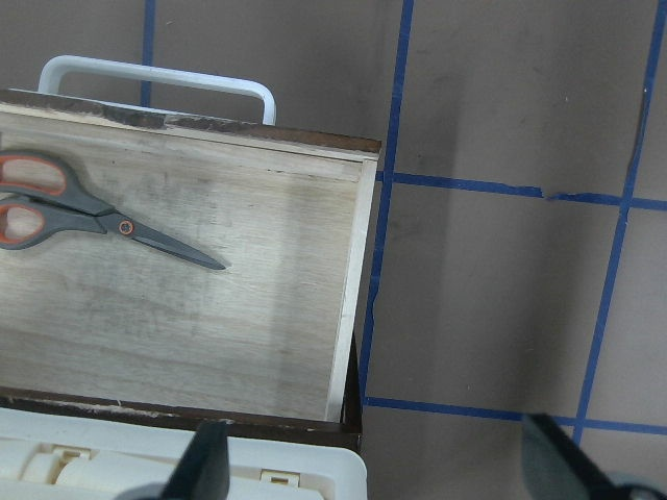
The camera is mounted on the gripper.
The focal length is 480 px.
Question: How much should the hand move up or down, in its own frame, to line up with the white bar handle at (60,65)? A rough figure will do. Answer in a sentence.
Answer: You'd move 17 centimetres up.

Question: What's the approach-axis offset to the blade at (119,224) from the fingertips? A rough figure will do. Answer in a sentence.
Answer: It's 22 centimetres.

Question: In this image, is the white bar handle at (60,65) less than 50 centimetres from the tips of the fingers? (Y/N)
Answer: Y

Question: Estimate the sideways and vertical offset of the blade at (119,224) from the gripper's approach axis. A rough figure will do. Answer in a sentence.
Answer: Move 18 centimetres left and 6 centimetres up.

